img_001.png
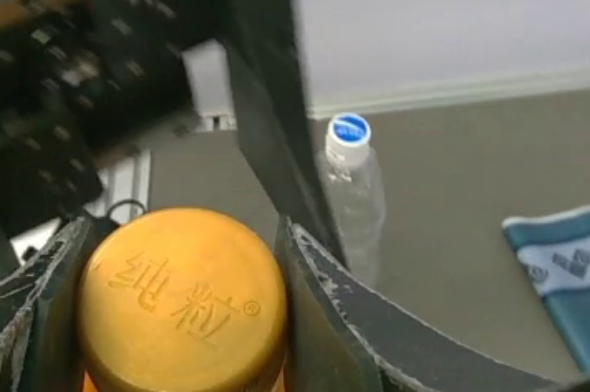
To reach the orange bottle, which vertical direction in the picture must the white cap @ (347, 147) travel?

Down

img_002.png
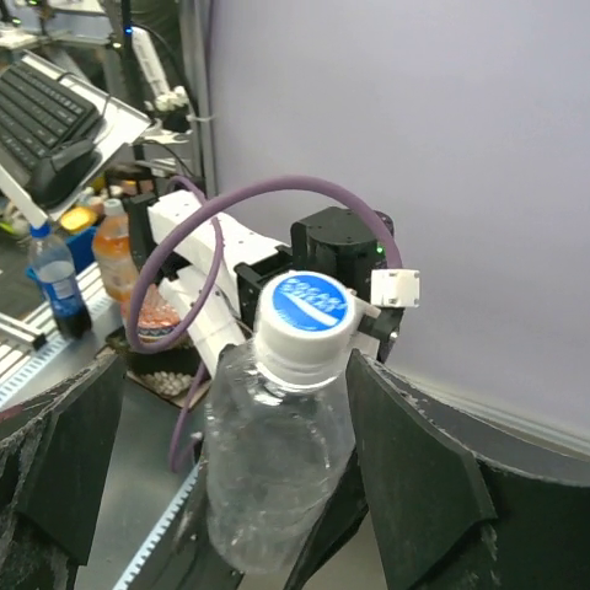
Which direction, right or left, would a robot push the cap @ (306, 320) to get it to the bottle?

Left

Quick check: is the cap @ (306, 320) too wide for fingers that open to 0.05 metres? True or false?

False

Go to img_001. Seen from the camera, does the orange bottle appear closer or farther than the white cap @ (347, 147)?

Closer

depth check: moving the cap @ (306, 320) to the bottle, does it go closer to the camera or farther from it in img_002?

Farther

